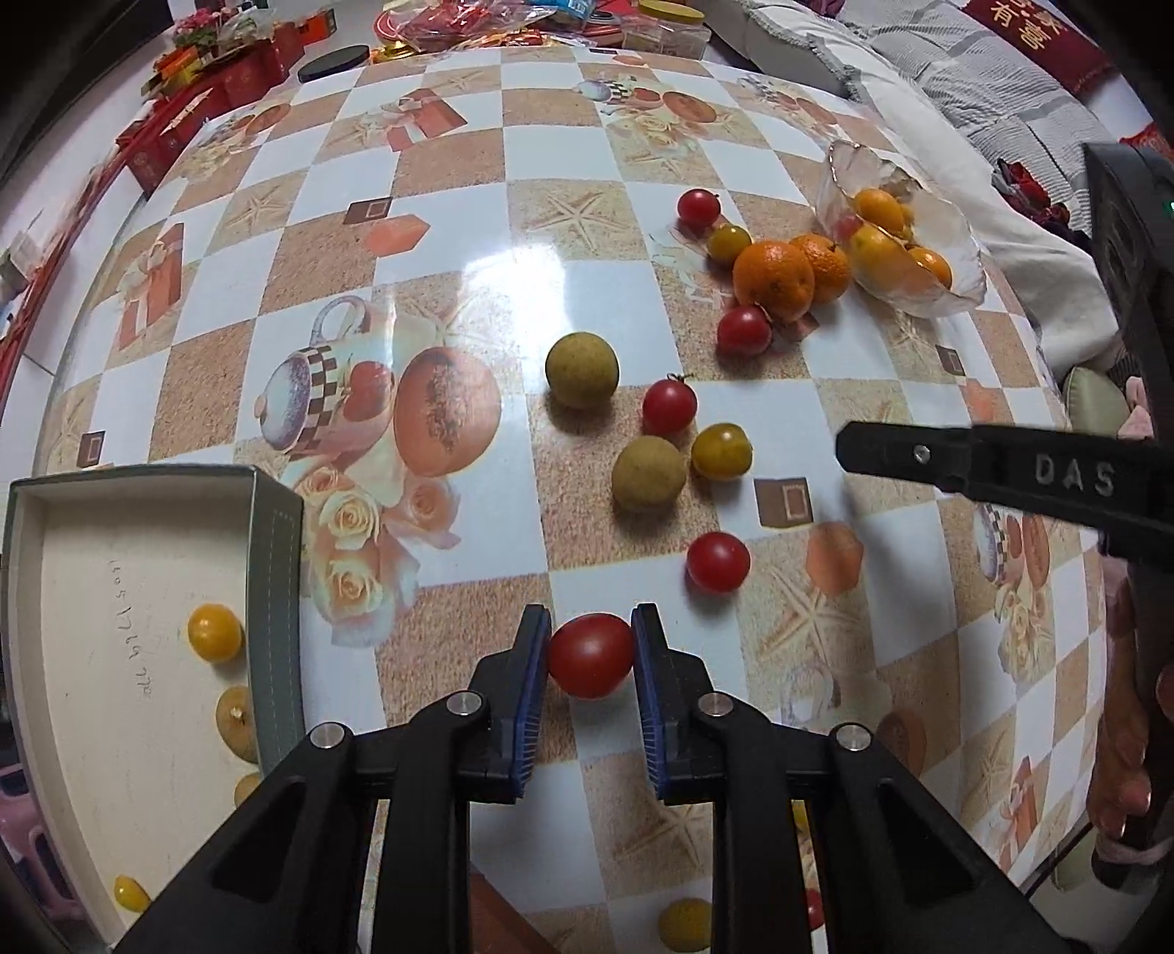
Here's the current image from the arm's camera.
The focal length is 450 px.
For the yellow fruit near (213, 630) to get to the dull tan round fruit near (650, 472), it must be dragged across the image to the right.
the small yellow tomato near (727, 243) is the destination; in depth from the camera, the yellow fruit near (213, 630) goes farther
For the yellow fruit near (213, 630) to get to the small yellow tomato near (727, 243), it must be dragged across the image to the right.
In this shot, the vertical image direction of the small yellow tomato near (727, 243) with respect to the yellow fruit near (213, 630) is up.
